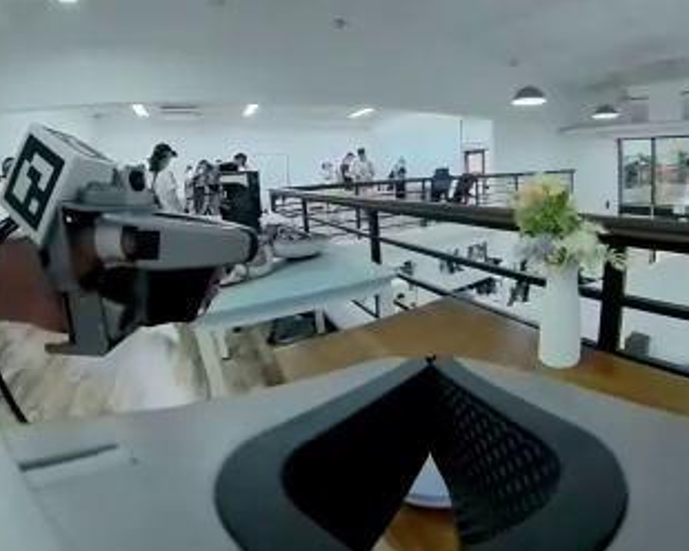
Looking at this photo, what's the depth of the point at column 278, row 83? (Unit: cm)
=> 417.7cm
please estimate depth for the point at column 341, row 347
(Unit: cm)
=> 90.2cm
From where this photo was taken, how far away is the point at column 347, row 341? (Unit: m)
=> 0.932m
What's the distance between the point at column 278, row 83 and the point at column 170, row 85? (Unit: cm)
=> 144.5cm
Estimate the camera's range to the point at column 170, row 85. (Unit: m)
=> 3.882m
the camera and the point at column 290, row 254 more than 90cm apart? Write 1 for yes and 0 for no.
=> 1
